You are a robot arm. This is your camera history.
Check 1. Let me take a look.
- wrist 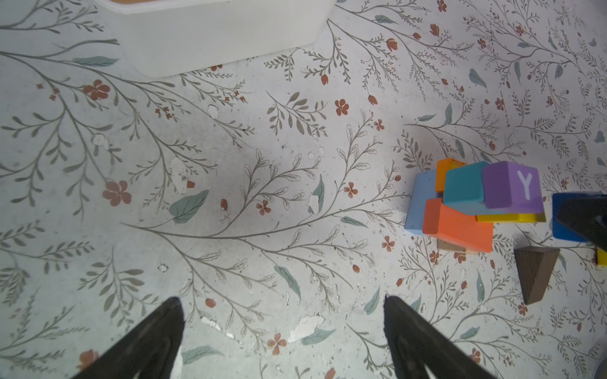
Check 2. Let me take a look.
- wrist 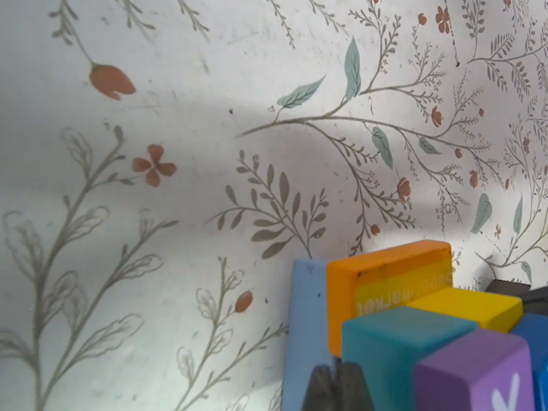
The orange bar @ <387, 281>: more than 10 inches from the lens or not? no
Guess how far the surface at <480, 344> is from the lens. ~3.6 inches
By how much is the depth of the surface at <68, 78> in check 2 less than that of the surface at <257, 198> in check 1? 2.6 inches
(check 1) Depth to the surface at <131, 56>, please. ~6.0 inches
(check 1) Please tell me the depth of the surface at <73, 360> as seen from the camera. ~5.5 inches
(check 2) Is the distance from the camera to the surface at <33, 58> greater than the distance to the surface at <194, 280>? no
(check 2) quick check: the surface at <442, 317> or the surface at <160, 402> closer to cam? the surface at <442, 317>
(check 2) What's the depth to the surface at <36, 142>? ~4.5 inches
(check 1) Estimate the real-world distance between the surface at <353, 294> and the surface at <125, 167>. ~8.4 inches
